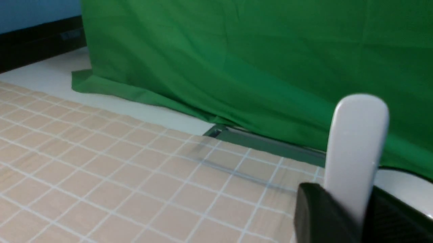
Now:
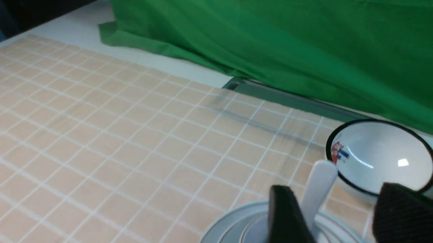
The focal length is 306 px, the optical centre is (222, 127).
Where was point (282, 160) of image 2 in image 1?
[277, 220]
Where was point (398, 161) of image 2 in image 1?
hidden
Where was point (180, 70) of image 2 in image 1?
[156, 117]
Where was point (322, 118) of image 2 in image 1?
[318, 169]
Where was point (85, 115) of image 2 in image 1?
[36, 167]
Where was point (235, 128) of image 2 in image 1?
[218, 181]
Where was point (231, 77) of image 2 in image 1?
[213, 124]
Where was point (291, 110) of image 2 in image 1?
[281, 160]
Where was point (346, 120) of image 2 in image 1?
hidden
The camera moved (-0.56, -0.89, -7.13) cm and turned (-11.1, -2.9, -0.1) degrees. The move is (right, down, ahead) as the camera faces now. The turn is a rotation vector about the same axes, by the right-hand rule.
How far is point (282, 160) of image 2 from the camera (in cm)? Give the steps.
In image 1: (277, 220)
Lens distortion: small
Corrected for the turn = (277, 220) rotated by (11.1, 2.9, 0.1) degrees = (291, 159)
Parallax in x = 291 − 282 = 9 px, too small to triangulate
Depth by eye ≈ 41.1 cm
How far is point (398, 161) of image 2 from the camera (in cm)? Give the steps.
In image 1: hidden, so can't triangulate
Depth by eye ≈ 35.6 cm
